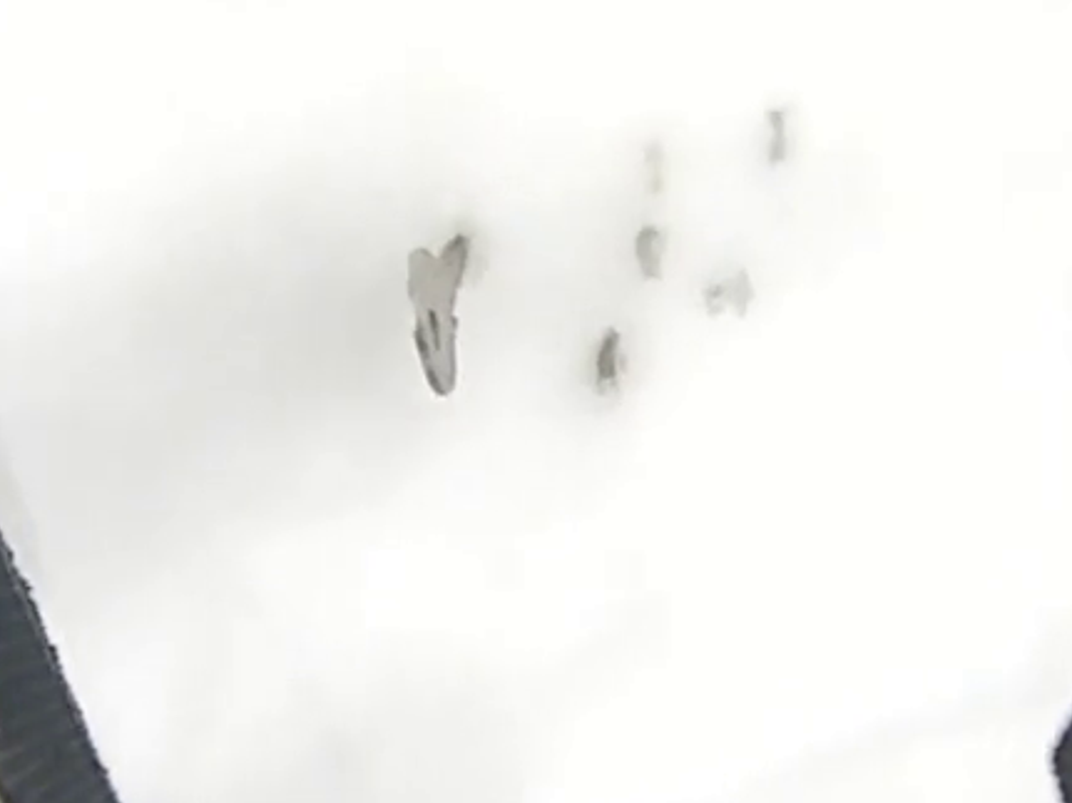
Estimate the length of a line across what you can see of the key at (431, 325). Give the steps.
Real span: about 2.1 cm
Opposite edges: (425, 382), (441, 243)
Apparent span = sqrt((441 - 425)^2 + (382 - 243)^2) = 140 px
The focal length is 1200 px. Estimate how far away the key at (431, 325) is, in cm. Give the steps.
Depth = focal length * real span / apparent span = 1200 * 2.1 / 140 = 18.0 cm
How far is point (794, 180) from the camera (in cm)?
20.3
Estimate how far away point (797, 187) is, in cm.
20.4
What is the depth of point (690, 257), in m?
0.200
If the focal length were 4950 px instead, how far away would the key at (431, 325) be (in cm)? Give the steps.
Depth = focal length * real span / apparent span = 4950 * 2.1 / 140 = 74.2 cm
